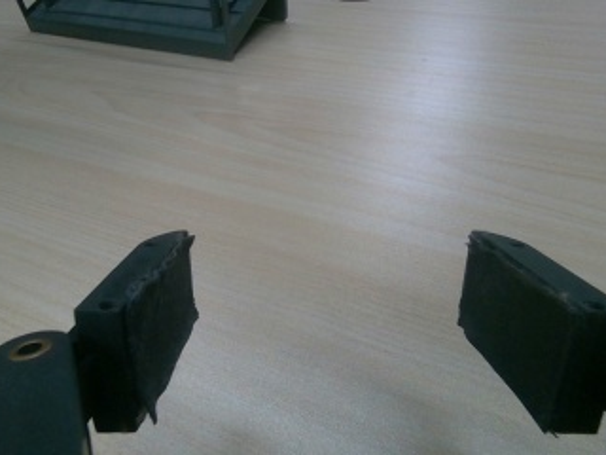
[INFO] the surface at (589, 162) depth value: 8 inches
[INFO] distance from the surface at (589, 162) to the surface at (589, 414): 7 inches
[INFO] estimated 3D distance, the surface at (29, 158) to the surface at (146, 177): 3 inches
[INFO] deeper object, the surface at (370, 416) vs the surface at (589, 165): the surface at (589, 165)
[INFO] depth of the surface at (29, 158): 9 inches
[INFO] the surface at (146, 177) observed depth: 8 inches
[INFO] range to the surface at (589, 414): 3 inches
